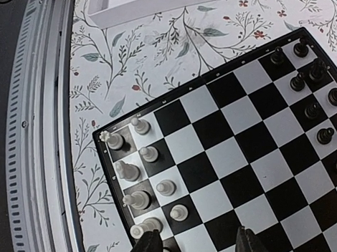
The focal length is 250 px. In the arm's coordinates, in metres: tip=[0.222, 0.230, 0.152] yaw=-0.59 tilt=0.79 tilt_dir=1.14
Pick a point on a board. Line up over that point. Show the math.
Board: at (250, 153)
Spot straight below the gripper: (219, 216)
Error right in the image: about 0.032 m
Error up in the image: about 0.058 m
Image right, in the arm's axes = (cos(yaw), sin(yaw)) = (cos(-0.59), sin(-0.59)) = (0.831, -0.556)
Image up, in the arm's axes = (-sin(yaw), cos(yaw)) = (0.556, 0.831)
Move = error right * image right + error up * image up = 0.032 * (0.831, -0.556) + 0.058 * (0.556, 0.831) = (0.059, 0.030) m
Goal = tip + move = (0.222, 0.230) + (0.059, 0.030) = (0.281, 0.260) m
Length of the move = sqrt(0.059^2 + 0.030^2) = 0.066 m
Lined up before the move (within 0.02 m)? 0.066 >= 0.02, so no
